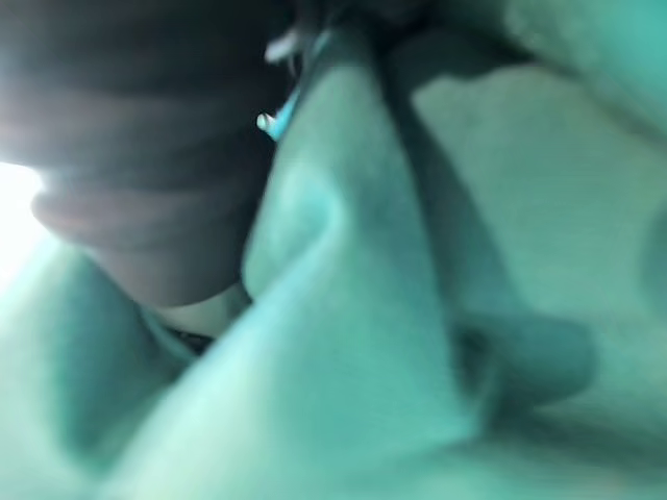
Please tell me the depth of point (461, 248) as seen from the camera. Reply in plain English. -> Around 6.4 centimetres.
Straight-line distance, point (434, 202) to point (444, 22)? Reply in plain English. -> They're about 4.0 centimetres apart.
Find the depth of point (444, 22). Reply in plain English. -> 6.9 centimetres.
